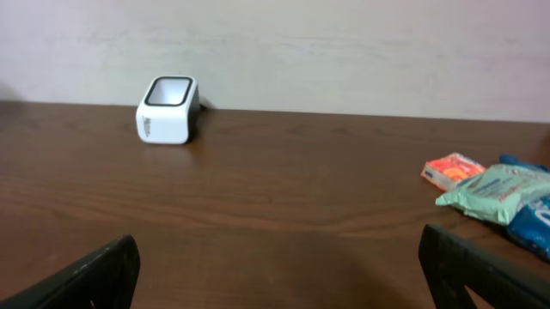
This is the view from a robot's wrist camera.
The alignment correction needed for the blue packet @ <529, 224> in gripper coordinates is 28 cm to the right and 12 cm down.
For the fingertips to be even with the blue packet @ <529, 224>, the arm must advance 17 cm.
